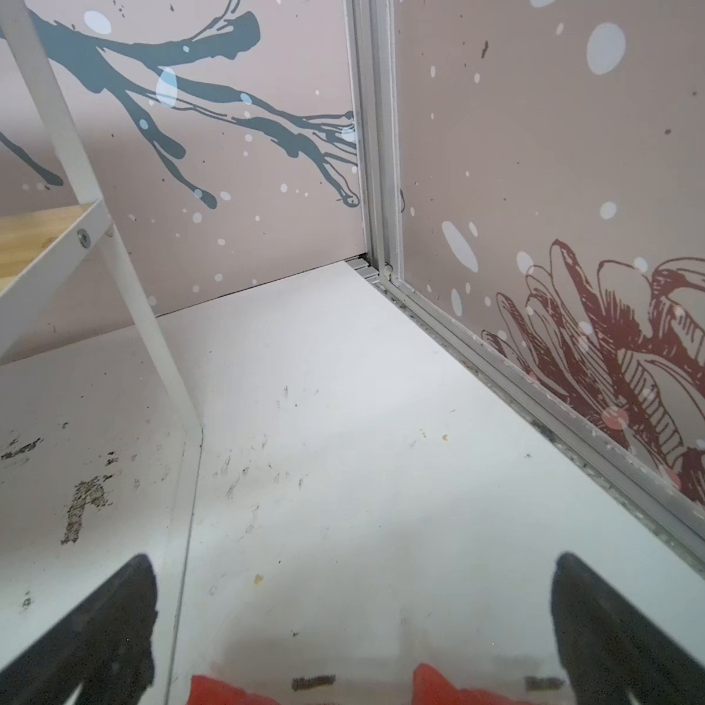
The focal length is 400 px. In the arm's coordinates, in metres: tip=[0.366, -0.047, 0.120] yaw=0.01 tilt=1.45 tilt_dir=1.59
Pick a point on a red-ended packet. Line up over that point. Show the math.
Red-ended packet: at (429, 677)
Spot straight below the gripper: below the image
Offset right in the image ≈ 0.022 m
Offset up in the image ≈ 0.006 m
Image right, in the arm's axes = (cos(yaw), sin(yaw)) = (cos(0.01), sin(0.01)) = (1.000, 0.010)
Image up, in the arm's axes = (-sin(yaw), cos(yaw)) = (-0.010, 1.000)
Move = offset right × image right + offset up × image up = 0.022 × (1.000, 0.010) + 0.006 × (-0.010, 1.000) = (0.022, 0.006) m
New position = tip + move = (0.366, -0.047) + (0.022, 0.006) = (0.388, -0.041) m
Distance to move = √(0.022² + 0.006²) = 0.023 m
Lined up to begin with (within 0.02 m)? 0.023 ≥ 0.02, so no
